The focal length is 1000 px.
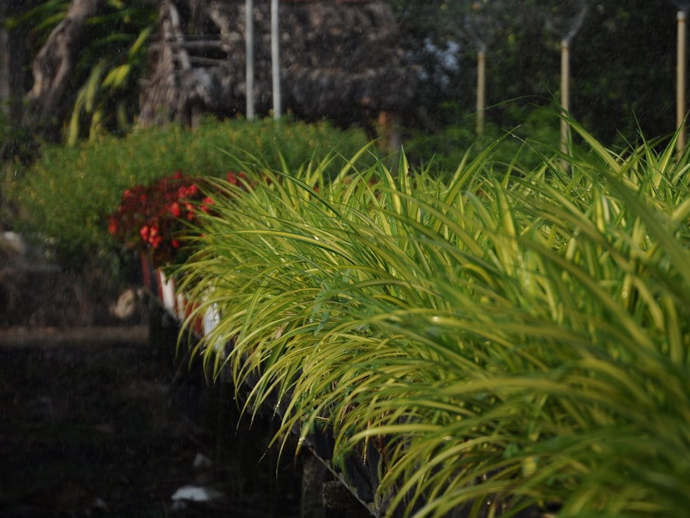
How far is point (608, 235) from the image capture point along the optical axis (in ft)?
7.14

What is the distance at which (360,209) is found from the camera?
3.71m

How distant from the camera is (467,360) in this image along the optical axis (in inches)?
76.3

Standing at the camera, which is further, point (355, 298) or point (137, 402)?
point (137, 402)

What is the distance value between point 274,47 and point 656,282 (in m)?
16.8

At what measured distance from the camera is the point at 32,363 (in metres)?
10.3

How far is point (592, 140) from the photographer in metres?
3.16

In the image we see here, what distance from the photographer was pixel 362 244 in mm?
3105

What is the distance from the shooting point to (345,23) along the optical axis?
24082 mm

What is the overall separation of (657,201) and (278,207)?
6.70ft

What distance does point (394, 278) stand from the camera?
2.29m

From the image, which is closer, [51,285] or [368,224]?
[368,224]

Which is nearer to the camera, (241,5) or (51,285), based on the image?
(51,285)

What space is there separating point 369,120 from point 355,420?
21701mm

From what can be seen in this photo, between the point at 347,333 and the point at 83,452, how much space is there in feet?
13.9

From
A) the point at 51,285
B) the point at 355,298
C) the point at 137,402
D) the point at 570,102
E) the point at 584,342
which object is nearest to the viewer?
the point at 584,342

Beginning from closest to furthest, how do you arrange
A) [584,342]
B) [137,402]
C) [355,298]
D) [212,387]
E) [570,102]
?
[584,342] < [355,298] < [212,387] < [137,402] < [570,102]

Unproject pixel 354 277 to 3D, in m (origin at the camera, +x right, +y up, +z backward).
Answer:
(0.03, -0.06, -3.13)

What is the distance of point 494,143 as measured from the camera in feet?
9.77

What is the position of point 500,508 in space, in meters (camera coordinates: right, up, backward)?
(0.29, -0.47, -1.87)

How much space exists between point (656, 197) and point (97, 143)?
41.2ft

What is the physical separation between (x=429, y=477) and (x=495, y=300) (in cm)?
41

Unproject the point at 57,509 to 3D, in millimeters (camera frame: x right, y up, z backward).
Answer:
(-1528, -1331, -5325)
